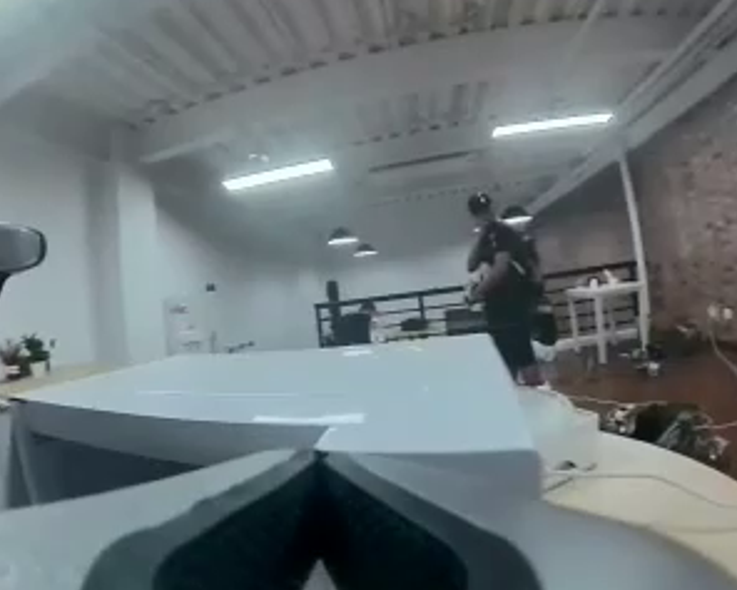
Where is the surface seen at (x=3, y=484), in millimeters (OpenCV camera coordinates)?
(-321, 179, 230)

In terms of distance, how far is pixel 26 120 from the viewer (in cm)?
203.0

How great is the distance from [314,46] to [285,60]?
0.928 feet

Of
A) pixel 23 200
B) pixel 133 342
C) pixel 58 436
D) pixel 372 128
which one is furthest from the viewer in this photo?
pixel 372 128

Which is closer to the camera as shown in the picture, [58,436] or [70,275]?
[58,436]

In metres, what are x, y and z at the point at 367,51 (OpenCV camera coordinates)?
(0.029, -1.904, 2.629)

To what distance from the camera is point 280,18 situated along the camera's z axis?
82.15 inches

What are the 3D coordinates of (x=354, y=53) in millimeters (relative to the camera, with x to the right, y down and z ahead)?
(-69, -1888, 2633)

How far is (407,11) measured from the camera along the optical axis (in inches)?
87.12

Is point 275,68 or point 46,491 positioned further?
point 275,68

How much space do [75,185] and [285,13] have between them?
2.246 m

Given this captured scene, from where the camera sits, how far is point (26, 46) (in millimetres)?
1444

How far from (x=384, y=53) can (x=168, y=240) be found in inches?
114.85

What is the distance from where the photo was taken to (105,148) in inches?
111.55

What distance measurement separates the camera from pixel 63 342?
241.1 cm

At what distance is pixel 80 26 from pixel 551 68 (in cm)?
315.0

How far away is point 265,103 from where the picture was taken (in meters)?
2.820

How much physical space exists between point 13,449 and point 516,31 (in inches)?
135.27

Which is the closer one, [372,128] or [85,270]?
[85,270]

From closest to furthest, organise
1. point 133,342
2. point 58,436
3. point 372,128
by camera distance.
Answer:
point 58,436 < point 133,342 < point 372,128

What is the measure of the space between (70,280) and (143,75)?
175.4 cm

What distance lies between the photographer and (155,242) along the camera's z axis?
127.95 inches

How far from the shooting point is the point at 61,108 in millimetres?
2329
